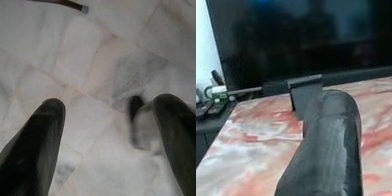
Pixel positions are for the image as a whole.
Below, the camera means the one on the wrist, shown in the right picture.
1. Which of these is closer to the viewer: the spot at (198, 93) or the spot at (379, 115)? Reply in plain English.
The spot at (379, 115), I think.
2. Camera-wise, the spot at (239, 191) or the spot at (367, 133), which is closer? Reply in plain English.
That would be the spot at (239, 191).
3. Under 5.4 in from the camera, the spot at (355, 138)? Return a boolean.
true
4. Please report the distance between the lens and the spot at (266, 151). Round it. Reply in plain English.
I'd estimate 22 in.
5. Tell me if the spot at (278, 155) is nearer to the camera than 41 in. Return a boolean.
true
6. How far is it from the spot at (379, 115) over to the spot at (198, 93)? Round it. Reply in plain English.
approx 44 in
